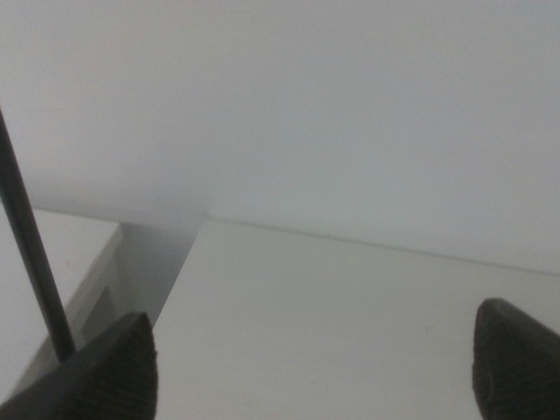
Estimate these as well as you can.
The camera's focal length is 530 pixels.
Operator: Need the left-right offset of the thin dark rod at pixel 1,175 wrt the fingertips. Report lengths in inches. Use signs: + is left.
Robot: +8.6
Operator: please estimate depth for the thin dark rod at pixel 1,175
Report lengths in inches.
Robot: 14.9
